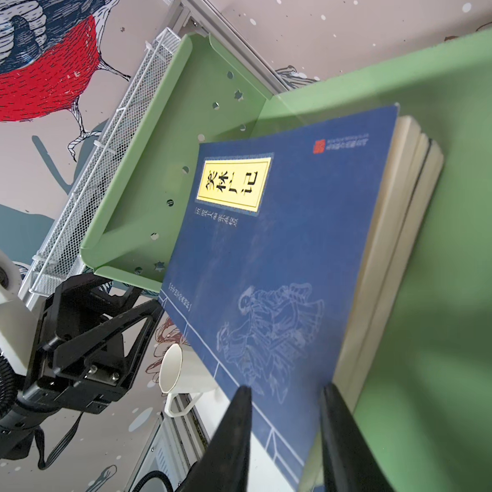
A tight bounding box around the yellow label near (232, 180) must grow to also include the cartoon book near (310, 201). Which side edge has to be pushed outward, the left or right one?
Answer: Right
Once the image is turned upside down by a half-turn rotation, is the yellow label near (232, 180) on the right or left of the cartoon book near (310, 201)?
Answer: Right
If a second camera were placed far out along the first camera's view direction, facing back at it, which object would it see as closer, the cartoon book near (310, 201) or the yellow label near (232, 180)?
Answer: The yellow label
